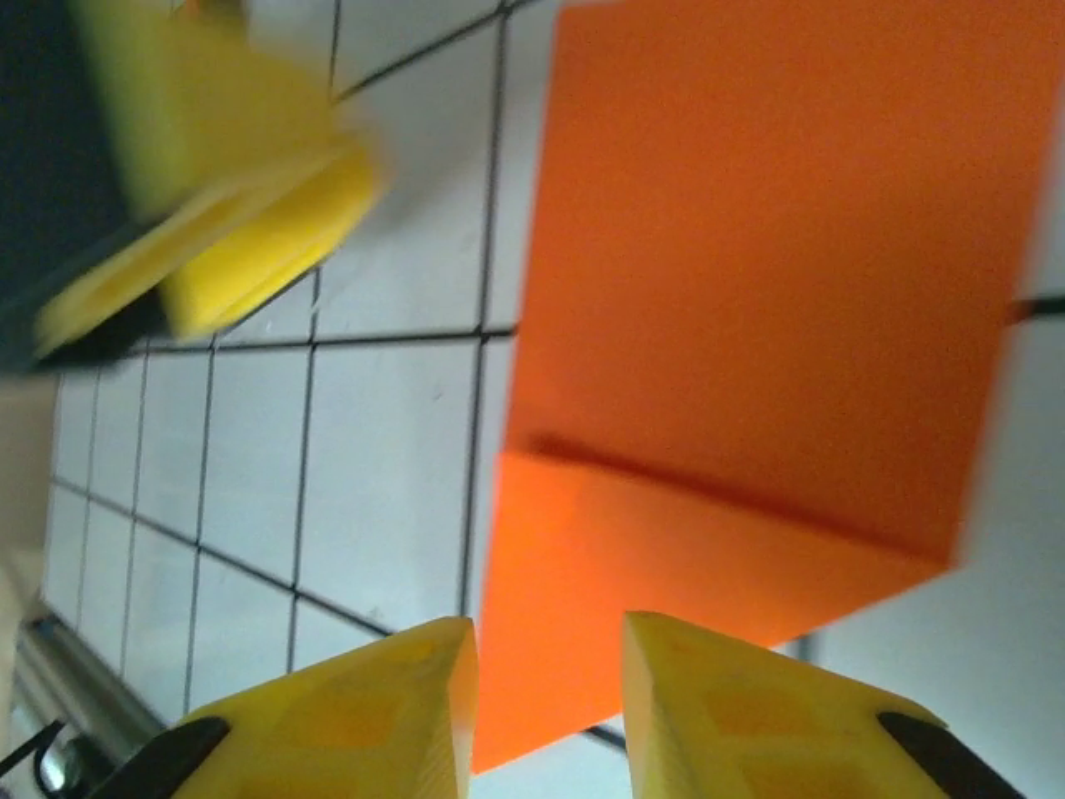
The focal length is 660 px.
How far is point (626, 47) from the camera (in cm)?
16.7
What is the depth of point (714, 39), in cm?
15.0
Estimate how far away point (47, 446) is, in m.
0.575
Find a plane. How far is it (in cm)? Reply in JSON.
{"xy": [766, 333], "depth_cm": 13.9}
